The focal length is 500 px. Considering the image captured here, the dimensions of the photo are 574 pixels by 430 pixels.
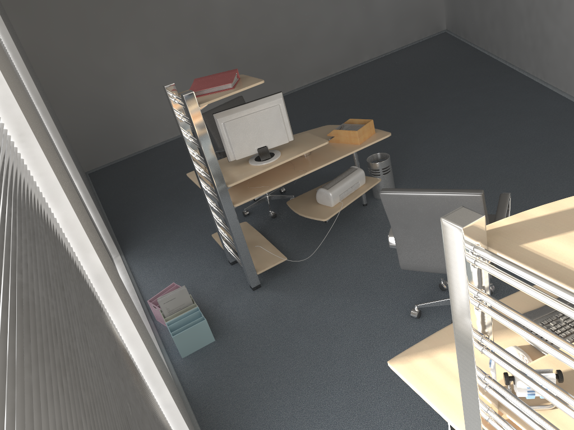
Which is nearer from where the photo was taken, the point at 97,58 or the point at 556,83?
the point at 556,83

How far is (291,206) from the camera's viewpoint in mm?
4245

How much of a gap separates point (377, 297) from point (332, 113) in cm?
405

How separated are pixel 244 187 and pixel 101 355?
2.54m

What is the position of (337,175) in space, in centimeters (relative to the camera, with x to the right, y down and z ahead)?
(52, -41, 520)

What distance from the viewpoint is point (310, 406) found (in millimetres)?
2751

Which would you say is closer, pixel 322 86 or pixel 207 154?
pixel 207 154

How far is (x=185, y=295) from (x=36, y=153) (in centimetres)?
207

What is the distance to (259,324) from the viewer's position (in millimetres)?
3455

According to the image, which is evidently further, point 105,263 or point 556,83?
point 556,83

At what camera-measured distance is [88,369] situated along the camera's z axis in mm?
1006

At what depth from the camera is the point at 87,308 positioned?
139 centimetres

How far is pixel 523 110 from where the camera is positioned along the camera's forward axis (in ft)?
17.8

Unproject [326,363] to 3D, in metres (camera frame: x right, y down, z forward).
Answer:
(0.24, 0.89, 2.99)

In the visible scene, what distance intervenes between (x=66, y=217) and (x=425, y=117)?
16.5 ft

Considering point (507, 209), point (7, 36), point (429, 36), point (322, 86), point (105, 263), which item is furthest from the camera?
point (429, 36)

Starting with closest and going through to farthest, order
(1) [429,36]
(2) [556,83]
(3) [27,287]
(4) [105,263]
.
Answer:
1. (3) [27,287]
2. (4) [105,263]
3. (2) [556,83]
4. (1) [429,36]

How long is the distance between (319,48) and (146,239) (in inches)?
196

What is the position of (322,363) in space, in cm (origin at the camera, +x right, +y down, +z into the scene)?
(22, 90, 300)

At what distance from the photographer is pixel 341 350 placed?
305 centimetres

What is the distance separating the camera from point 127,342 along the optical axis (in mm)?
1973

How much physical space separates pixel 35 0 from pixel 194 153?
4.35 m

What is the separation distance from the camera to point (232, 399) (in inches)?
115
